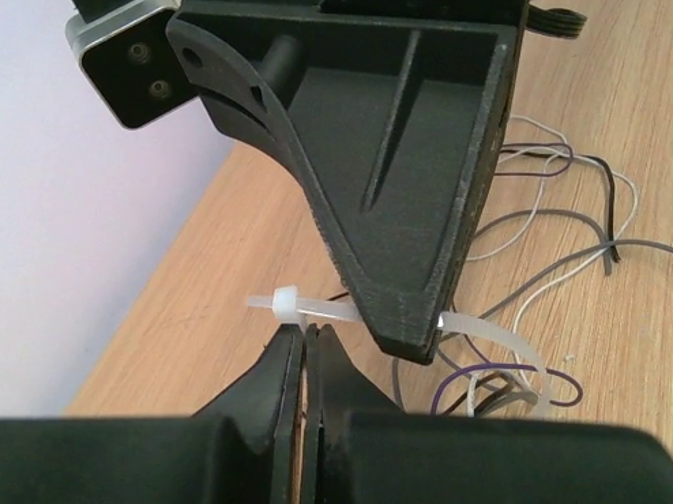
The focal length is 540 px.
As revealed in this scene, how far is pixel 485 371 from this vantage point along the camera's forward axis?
0.301m

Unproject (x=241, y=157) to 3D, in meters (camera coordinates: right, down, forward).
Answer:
(-0.130, -0.129, 0.728)

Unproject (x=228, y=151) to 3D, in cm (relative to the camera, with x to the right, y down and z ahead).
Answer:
(-16.7, -15.3, 81.9)

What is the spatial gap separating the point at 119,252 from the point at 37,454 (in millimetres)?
689

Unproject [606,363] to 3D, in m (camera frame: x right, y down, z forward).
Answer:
(0.133, 0.055, 0.267)

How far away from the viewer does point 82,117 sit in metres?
0.636

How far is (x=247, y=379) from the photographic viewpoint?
0.098 m

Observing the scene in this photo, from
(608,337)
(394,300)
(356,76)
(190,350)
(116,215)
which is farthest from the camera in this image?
(116,215)

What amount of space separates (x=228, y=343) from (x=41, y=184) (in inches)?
12.54

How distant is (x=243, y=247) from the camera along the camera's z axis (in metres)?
0.563

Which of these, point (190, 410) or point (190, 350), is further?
point (190, 350)

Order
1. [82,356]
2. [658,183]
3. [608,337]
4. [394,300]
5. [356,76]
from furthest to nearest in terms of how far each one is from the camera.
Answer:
1. [82,356]
2. [658,183]
3. [608,337]
4. [356,76]
5. [394,300]

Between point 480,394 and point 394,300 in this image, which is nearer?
point 394,300

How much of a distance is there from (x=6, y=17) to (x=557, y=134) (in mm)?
569

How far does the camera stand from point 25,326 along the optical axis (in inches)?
22.69

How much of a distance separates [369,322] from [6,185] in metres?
0.586

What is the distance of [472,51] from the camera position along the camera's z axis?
0.135m

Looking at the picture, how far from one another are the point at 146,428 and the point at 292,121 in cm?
12.4

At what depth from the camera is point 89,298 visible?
63.6 centimetres

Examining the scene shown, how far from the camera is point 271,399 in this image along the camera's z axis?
0.088 meters

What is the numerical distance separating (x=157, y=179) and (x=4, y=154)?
0.196m

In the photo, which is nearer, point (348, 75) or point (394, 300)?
point (394, 300)

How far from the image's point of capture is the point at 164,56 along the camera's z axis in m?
0.198
